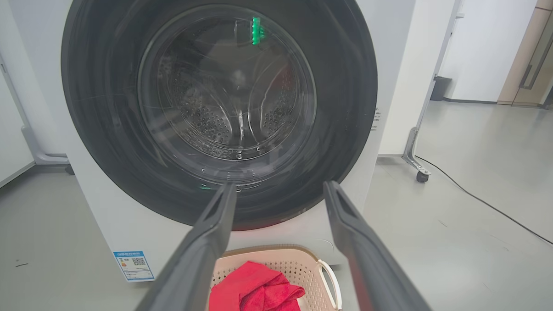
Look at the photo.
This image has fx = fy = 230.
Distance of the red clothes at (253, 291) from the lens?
~0.411 metres
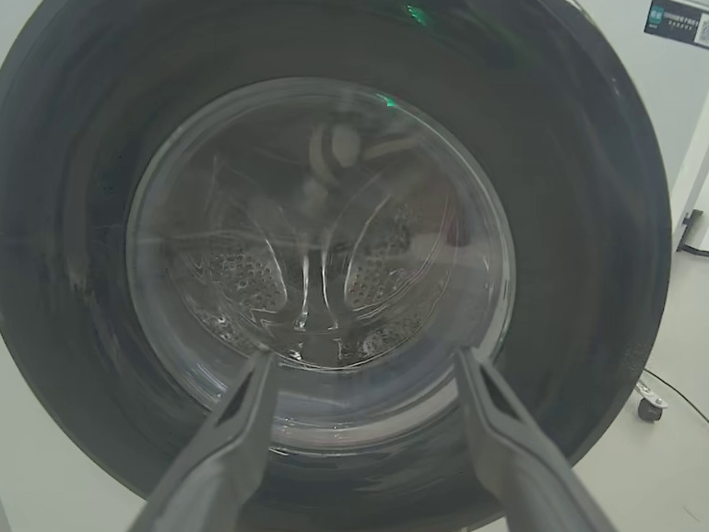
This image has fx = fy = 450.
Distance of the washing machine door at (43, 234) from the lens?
~0.303 metres
